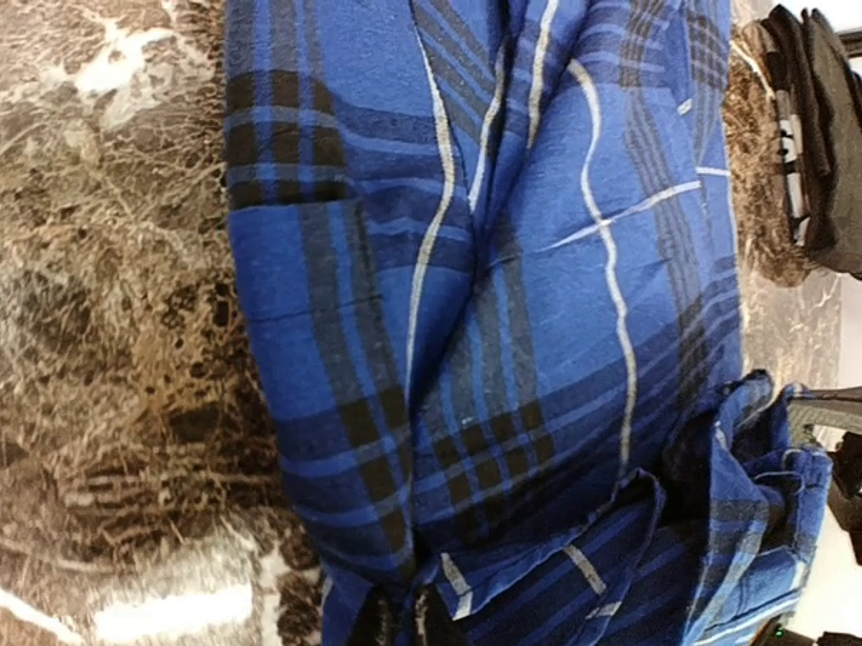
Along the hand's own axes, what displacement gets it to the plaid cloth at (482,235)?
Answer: 2.0cm to the right / 6.3cm up / 5.9cm forward.
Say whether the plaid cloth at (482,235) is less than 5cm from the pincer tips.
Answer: No.
